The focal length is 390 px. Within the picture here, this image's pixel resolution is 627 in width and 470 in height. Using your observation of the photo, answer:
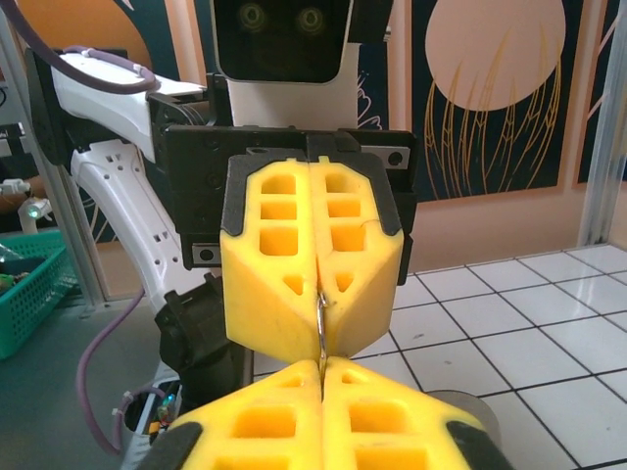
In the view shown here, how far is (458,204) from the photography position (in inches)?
30.36

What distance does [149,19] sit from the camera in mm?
595

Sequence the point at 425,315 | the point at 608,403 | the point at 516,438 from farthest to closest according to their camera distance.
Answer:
the point at 425,315 > the point at 608,403 > the point at 516,438

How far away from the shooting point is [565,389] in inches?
17.04

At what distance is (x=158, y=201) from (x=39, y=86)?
6.03 inches

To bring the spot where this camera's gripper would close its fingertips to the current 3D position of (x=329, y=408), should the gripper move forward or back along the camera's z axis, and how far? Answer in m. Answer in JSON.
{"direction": "back", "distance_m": 0.025}

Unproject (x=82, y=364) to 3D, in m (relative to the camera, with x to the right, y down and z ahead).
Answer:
(-0.203, 0.111, 0.338)

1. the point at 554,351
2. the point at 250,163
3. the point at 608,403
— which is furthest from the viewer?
the point at 554,351

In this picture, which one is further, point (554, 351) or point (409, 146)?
point (554, 351)

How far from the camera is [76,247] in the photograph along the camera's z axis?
0.679m

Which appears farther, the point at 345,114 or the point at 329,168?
the point at 345,114

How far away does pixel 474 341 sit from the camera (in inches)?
20.75

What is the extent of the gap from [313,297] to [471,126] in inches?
28.84

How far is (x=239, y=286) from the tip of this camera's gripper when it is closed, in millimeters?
32

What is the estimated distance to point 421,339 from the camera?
54.2 centimetres

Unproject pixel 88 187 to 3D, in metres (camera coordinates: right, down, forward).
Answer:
(-0.246, -0.056, 0.420)

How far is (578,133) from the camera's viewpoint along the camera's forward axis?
0.752 meters

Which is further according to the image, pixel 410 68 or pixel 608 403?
pixel 410 68

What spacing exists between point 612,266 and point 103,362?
2.794 feet

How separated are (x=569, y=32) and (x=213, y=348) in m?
0.791

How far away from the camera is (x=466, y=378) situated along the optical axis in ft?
1.520

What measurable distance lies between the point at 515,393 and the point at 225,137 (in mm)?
449

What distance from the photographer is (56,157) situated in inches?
16.08

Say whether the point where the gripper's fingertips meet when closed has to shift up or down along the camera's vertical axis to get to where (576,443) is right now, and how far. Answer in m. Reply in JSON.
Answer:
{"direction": "down", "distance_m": 0.163}

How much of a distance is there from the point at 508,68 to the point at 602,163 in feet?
0.921

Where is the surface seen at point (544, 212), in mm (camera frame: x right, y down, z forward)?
(482, -54, 802)

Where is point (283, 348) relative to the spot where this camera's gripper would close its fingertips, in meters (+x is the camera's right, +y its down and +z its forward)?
(-0.009, -0.007, 0.003)
